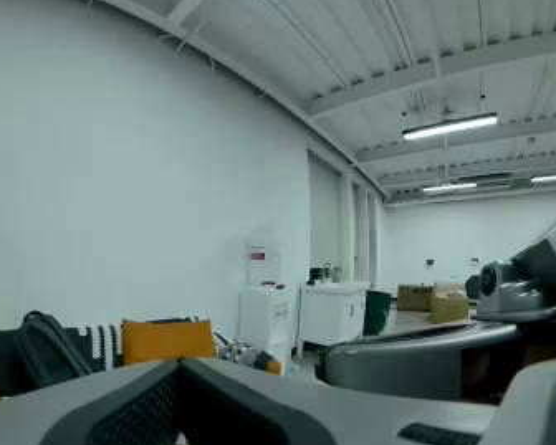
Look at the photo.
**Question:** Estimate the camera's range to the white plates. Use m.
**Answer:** not found

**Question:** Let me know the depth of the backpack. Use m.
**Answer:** 0.66 metres

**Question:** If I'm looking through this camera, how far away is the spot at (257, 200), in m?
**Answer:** 2.39 metres

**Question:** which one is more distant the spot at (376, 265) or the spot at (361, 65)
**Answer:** the spot at (376, 265)

